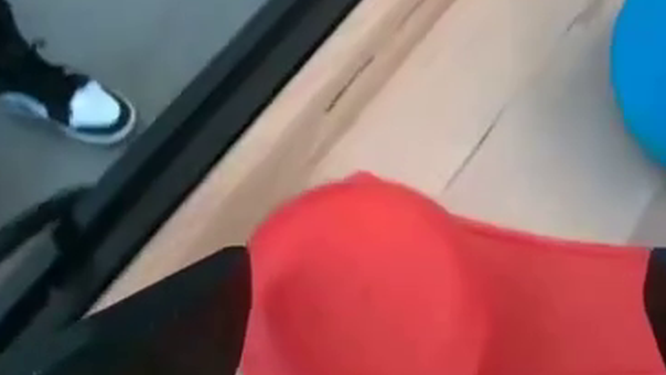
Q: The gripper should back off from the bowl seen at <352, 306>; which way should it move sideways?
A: right
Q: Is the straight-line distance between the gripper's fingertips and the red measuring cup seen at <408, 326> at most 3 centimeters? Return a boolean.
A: true
